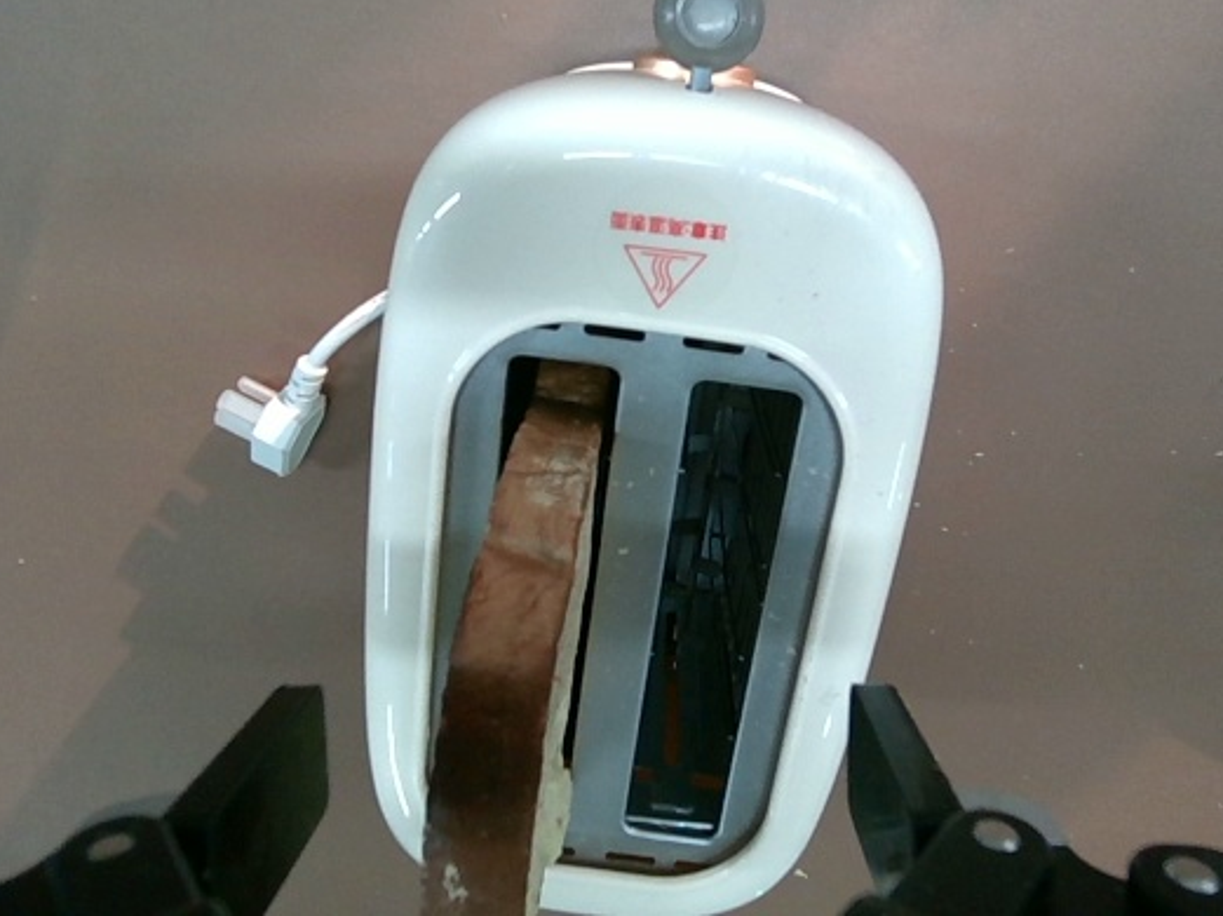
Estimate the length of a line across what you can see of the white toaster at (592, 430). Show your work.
Real size ≈ 12.5 cm
Opposite edges: (376, 404), (914, 469)
Size in pixels = √((914 − 376)² + (469 − 404)²) = 542 px
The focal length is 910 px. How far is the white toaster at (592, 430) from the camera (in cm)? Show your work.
Depth = focal length × real size / size in pixels = 910 × 12.5 / 542 = 21.0 cm
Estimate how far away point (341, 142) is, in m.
0.347
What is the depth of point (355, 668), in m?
0.418
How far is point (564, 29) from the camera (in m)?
0.333
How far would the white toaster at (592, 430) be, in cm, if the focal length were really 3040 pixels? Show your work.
Depth = focal length × real size / size in pixels = 3040 × 12.5 / 542 = 70.1 cm
